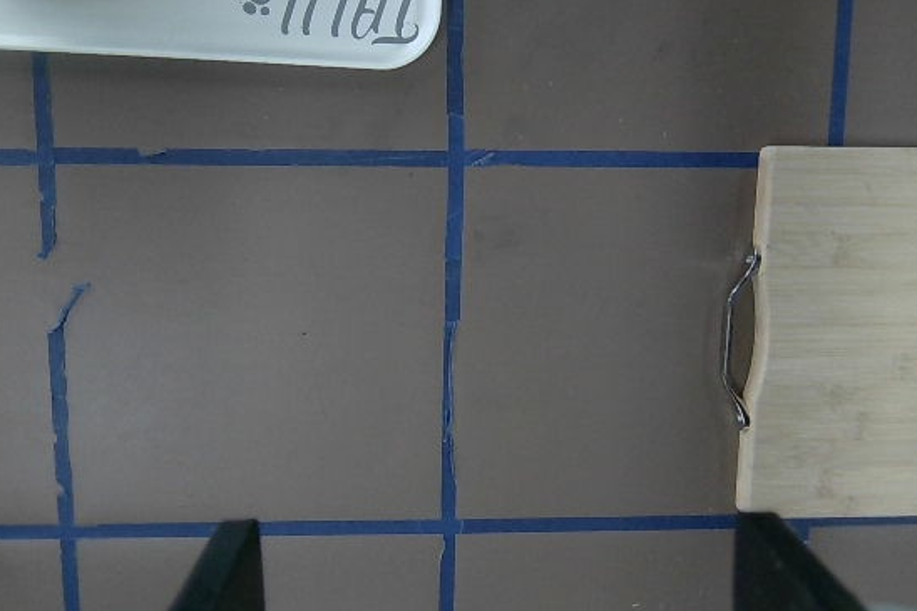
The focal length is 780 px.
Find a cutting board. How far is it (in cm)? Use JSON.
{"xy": [857, 377], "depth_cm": 48.5}
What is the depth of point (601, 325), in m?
0.49
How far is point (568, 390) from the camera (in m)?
0.49
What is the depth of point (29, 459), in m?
0.48
